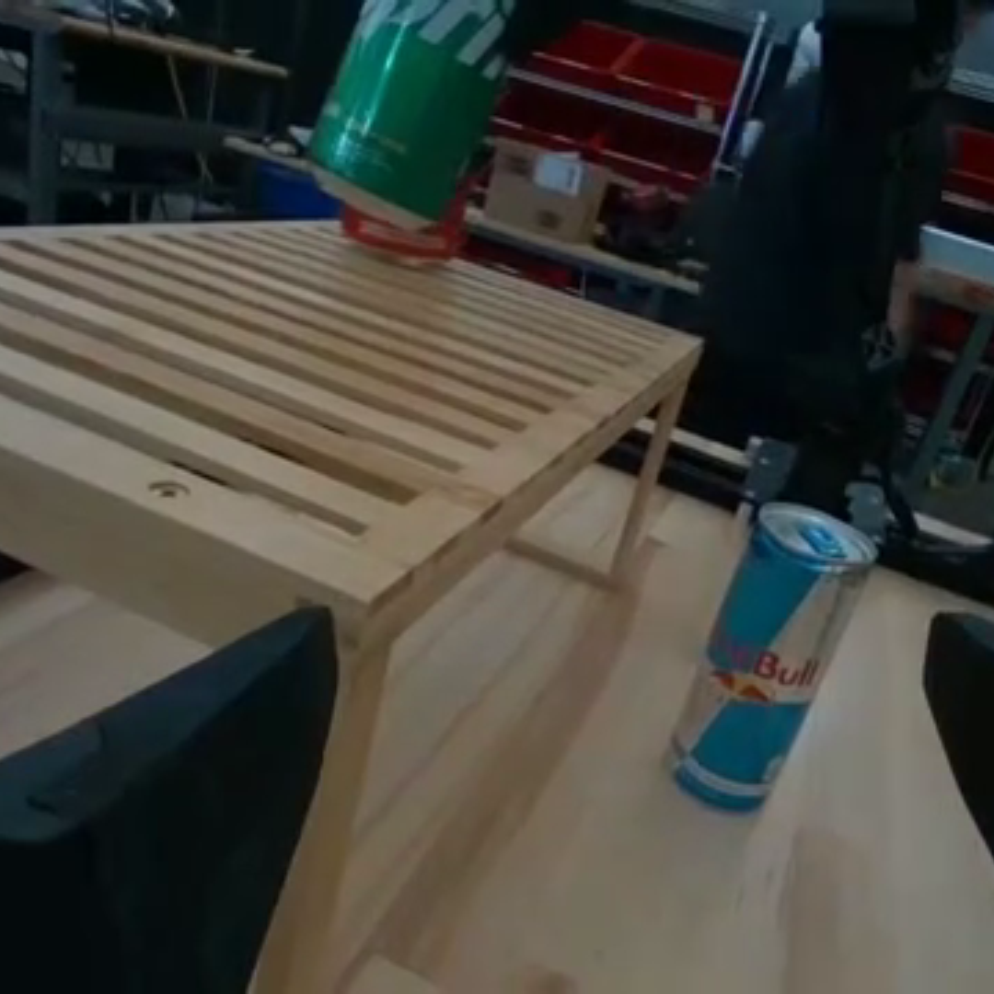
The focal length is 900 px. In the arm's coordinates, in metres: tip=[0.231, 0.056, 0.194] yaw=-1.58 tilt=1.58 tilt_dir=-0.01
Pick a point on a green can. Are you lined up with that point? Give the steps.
Green can: pixel (407, 111)
Where the gripper would land if lowered vertically: below the picture
Error right in the picture ≈ -0.102 m
Error up in the picture ≈ 0.319 m
Picture right, in the arm's axes = (cos(yaw), sin(yaw)) = (cos(-1.58), sin(-1.58)) = (-0.009, -1.000)
Picture up, in the arm's axes = (-sin(yaw), cos(yaw)) = (1.000, -0.009)
Move = error right × picture right + error up × picture up = -0.102 × (-0.009, -1.000) + 0.319 × (1.000, -0.009) = (0.320, 0.099) m
Goal = tip + move = (0.231, 0.056) + (0.320, 0.099) = (0.551, 0.155) m
Length of the move = √(0.320² + 0.099²) = 0.335 m
Lined up (within 0.02 m)? 0.335 ≥ 0.02, so no
